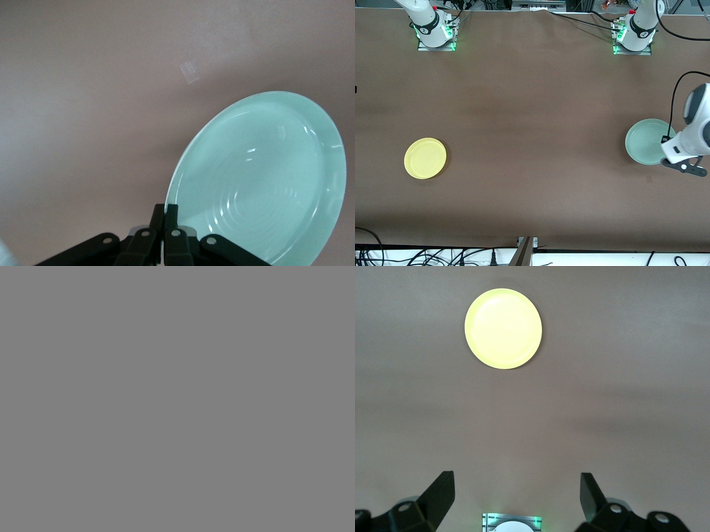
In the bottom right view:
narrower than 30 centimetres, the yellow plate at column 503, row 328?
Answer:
yes
